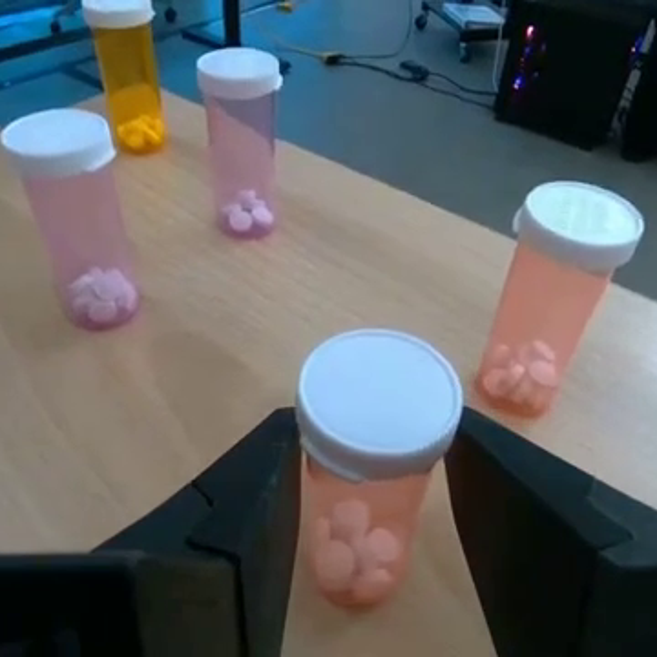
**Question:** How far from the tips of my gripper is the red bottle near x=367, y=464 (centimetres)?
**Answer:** 2.1cm

